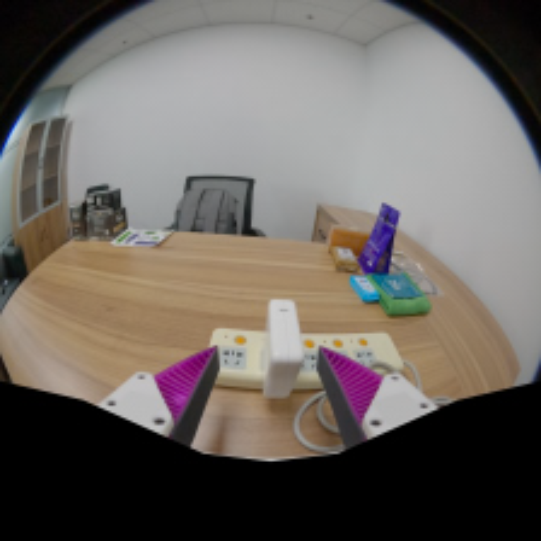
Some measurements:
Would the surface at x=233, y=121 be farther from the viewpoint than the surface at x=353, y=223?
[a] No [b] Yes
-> b
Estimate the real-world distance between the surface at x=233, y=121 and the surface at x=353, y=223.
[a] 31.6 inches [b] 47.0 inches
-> b
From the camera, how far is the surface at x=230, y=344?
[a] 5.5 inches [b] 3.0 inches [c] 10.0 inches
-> c
